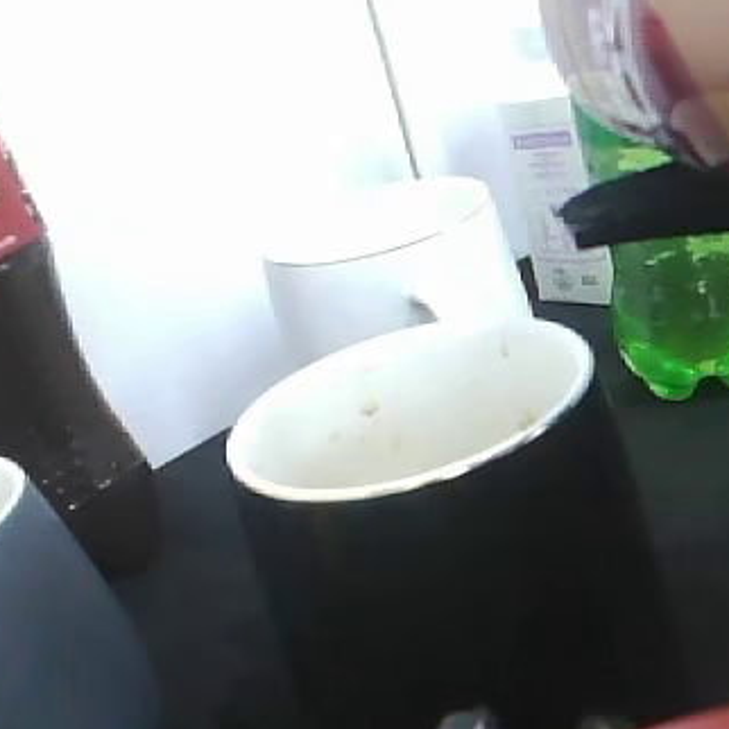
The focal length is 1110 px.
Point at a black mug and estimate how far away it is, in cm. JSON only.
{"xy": [435, 490], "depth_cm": 19.7}
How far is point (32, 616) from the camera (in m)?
0.230
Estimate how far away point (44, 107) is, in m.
0.384
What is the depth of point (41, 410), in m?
0.340
